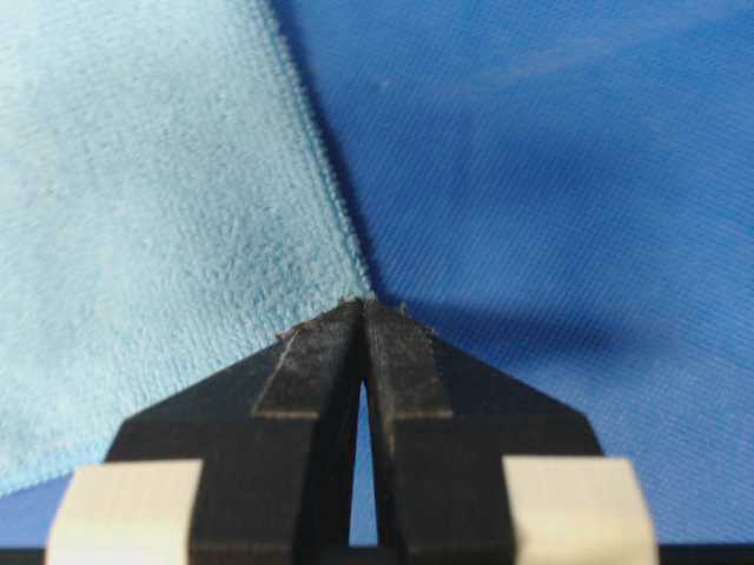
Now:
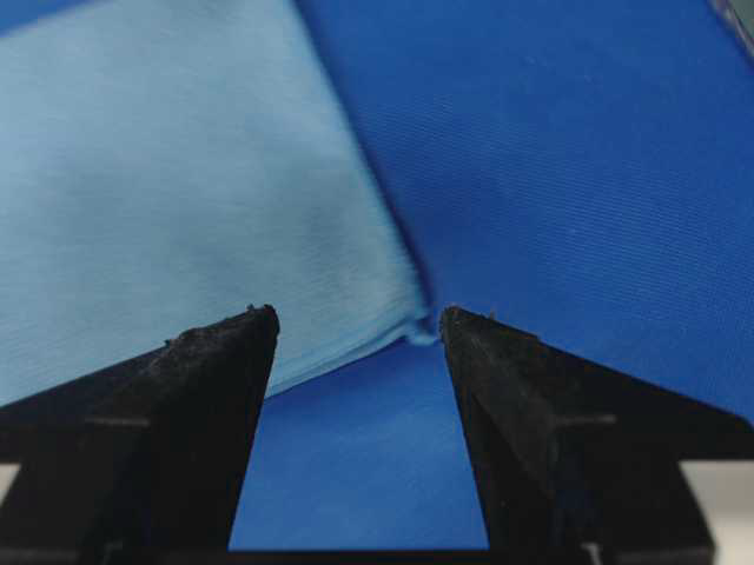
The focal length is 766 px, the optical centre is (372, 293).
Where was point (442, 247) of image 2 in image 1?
out of view
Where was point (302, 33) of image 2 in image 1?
out of view
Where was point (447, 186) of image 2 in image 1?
out of view
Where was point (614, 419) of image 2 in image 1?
on the gripper
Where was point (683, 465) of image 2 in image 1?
on the gripper
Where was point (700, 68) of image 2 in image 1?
out of view
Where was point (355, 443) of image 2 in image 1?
out of view
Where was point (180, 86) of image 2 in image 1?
out of view
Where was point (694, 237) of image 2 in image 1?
out of view
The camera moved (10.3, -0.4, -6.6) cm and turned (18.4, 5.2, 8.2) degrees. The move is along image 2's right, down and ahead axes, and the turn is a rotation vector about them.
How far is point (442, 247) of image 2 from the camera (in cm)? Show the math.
Match in image 1: out of view, so can't triangulate
Depth by eye ≈ 25.1 cm
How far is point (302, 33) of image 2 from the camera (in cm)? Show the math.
Match in image 1: out of view, so can't triangulate
Depth by eye ≈ 26.6 cm
